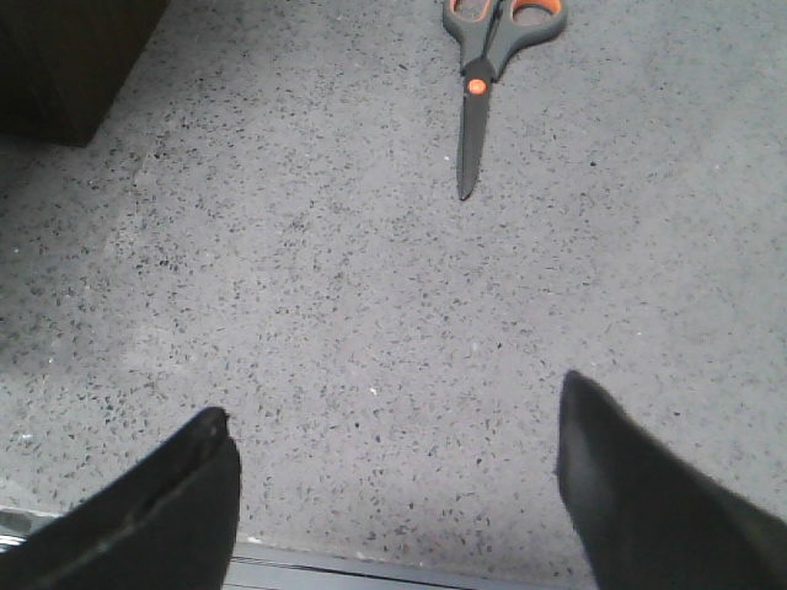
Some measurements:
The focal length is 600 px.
how much further forward from fingertips to the scissors
Answer in inches.
Answer: ~12.2 in.
Need the vertical delta between the gripper's pointing axis and the scissors in end-effector coordinates. Answer in inches.
Answer: Up: 3.1 in.
The scissors sideways from the fingers: how far (inches)?
Answer: Right: 2.2 in.
